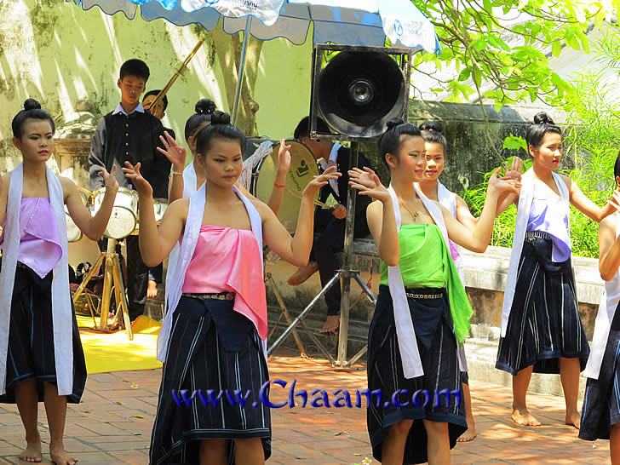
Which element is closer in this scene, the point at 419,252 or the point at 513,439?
the point at 419,252

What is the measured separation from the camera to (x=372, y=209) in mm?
8686

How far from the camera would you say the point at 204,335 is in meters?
7.78

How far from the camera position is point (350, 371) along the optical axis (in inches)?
550

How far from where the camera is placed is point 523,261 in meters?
11.7

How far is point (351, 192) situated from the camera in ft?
45.3

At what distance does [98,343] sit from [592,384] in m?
7.03

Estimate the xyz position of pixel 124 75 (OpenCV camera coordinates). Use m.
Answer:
(-1.57, -1.33, 15.93)

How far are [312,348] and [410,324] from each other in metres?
6.88

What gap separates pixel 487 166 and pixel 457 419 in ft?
25.9

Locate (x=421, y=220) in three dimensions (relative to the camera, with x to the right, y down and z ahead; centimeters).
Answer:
(53, -6, 886)

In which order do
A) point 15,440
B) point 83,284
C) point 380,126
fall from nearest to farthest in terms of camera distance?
point 15,440 → point 380,126 → point 83,284

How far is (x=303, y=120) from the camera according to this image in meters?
15.3

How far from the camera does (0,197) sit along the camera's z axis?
363 inches

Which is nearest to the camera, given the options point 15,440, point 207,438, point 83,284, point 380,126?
point 207,438

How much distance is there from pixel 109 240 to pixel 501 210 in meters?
5.65

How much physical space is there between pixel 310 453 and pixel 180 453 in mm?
2145

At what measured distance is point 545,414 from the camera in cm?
1194

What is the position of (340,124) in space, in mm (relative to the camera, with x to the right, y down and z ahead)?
(210, -748, 13035)

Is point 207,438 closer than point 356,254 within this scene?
Yes

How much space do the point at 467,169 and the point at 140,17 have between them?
5.43m

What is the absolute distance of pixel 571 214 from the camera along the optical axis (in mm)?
14552

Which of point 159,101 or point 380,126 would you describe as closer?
point 380,126
